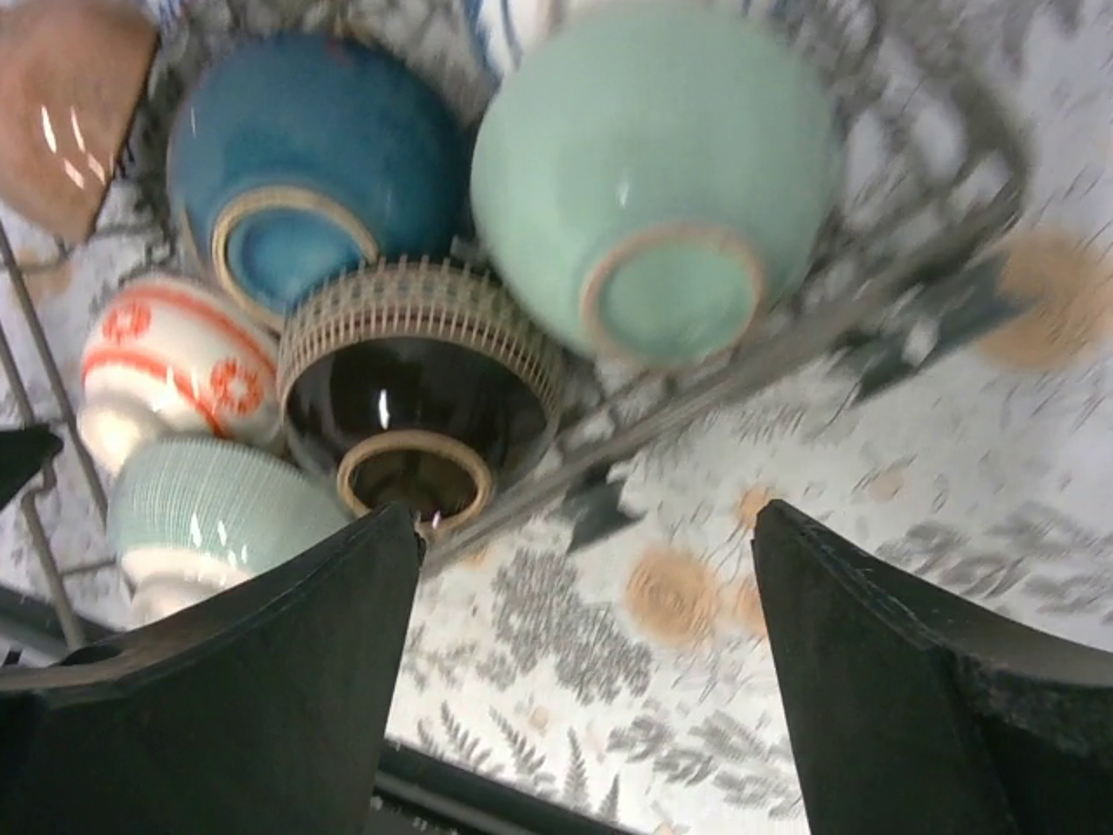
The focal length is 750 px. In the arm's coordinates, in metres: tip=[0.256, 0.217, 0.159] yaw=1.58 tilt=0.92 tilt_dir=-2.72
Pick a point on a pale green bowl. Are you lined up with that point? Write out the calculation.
Pale green bowl: at (659, 148)
Spot straight below the gripper: (784, 451)
Offset right in the image ~ -0.005 m
Offset up in the image ~ 0.086 m
Image right, in the arm's axes = (cos(yaw), sin(yaw)) = (cos(1.58), sin(1.58)) = (-0.009, 1.000)
Image up, in the arm's axes = (-sin(yaw), cos(yaw)) = (-1.000, -0.009)
Move = offset right * image right + offset up * image up = -0.005 * (-0.009, 1.000) + 0.086 * (-1.000, -0.009) = (-0.086, -0.006) m
New position = tip + move = (0.256, 0.217) + (-0.086, -0.006) = (0.170, 0.211) m
Length of the move = sqrt((-0.086)**2 + (-0.006)**2) = 0.086 m
Lined up (within 0.02 m)? 0.086 >= 0.02, so no
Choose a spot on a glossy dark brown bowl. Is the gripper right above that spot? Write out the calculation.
Glossy dark brown bowl: at (419, 366)
Spot straight below the gripper: (784, 451)
Offset right in the image ~ -0.085 m
Offset up in the image ~ 0.033 m
Image right, in the arm's axes = (cos(yaw), sin(yaw)) = (cos(1.58), sin(1.58)) = (-0.009, 1.000)
Image up, in the arm's axes = (-sin(yaw), cos(yaw)) = (-1.000, -0.009)
Move = offset right * image right + offset up * image up = -0.085 * (-0.009, 1.000) + 0.033 * (-1.000, -0.009) = (-0.032, -0.085) m
New position = tip + move = (0.256, 0.217) + (-0.032, -0.085) = (0.224, 0.132) m
Length of the move = sqrt((-0.032)**2 + (-0.085)**2) = 0.091 m
Lined up (within 0.02 m)? 0.091 >= 0.02, so no
